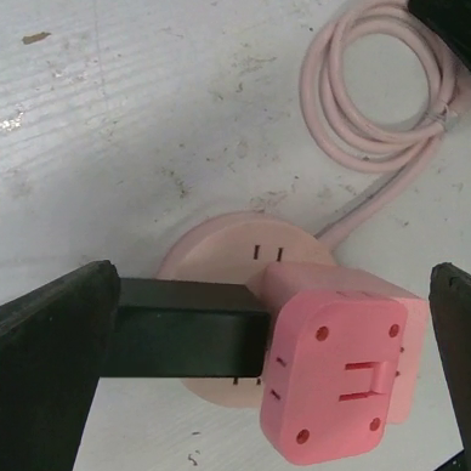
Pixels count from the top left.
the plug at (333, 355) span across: 5.3 cm
